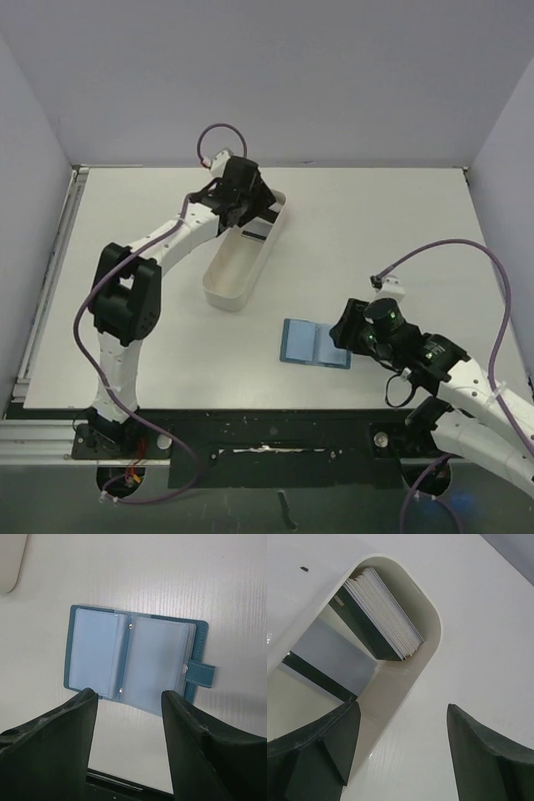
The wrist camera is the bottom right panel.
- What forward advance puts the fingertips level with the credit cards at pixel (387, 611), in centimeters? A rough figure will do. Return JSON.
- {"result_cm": 9}
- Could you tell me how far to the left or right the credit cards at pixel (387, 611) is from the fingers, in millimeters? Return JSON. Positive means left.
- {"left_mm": 17}
